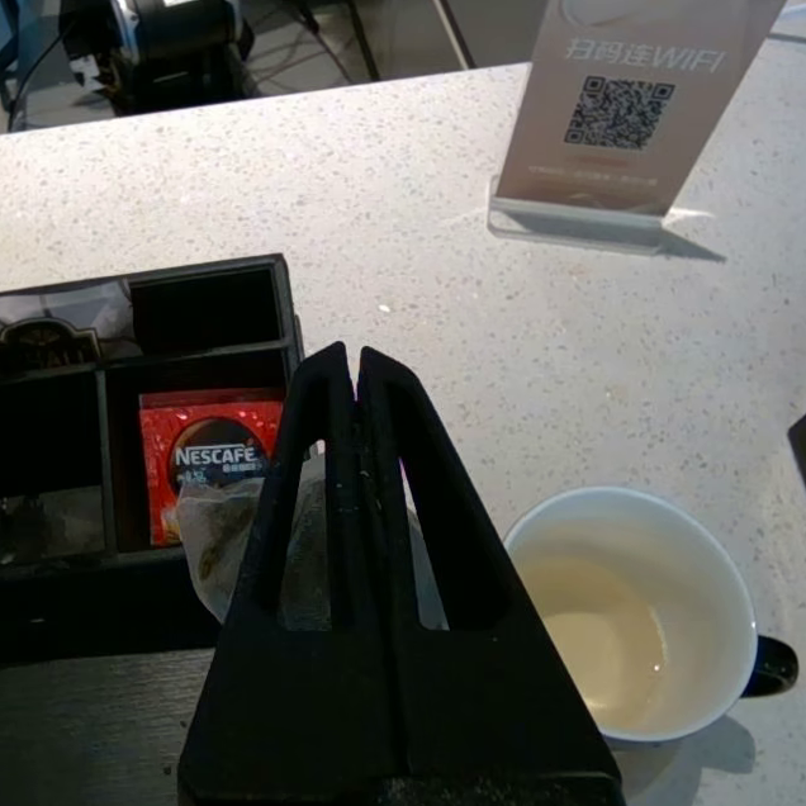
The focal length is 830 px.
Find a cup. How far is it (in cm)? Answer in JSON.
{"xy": [630, 610], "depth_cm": 33.7}
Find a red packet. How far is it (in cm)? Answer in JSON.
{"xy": [212, 458], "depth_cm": 36.1}
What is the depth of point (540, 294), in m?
0.464
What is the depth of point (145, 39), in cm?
120.2
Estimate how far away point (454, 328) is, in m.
0.455
